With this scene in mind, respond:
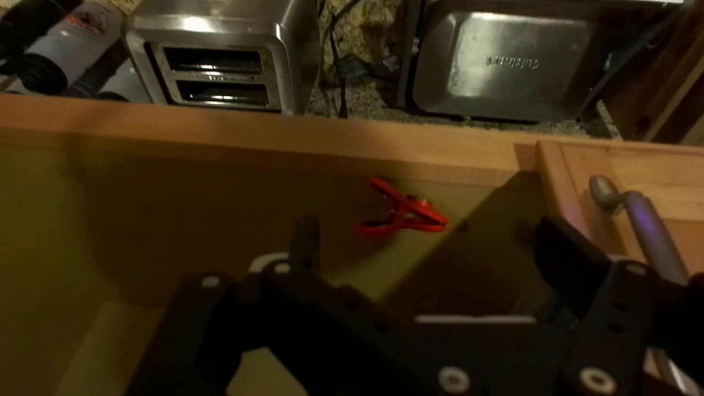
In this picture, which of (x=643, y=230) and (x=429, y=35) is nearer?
(x=643, y=230)

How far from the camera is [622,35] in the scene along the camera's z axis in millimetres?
544

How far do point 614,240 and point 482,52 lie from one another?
446 mm

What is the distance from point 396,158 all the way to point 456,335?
201 mm

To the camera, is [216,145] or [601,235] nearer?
[601,235]

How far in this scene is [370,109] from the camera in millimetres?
779

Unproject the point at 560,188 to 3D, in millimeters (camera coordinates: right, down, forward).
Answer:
(122, -6, 239)

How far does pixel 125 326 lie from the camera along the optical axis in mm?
497

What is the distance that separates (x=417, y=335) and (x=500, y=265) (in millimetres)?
293

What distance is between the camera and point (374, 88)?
31.55 inches

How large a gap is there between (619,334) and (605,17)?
0.580 m

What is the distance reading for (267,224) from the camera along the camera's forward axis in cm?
34.6

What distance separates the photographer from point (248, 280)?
11.9 centimetres

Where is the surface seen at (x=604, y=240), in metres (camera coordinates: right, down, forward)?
(0.132, 0.022, 0.213)

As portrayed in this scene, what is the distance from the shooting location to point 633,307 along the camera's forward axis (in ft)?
0.303

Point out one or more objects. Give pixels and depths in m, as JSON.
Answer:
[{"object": "orange-red clamp", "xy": [407, 214], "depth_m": 0.307}, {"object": "steel appliance", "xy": [500, 65], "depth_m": 0.601}]

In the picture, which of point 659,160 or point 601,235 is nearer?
point 601,235

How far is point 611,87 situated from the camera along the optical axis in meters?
0.695
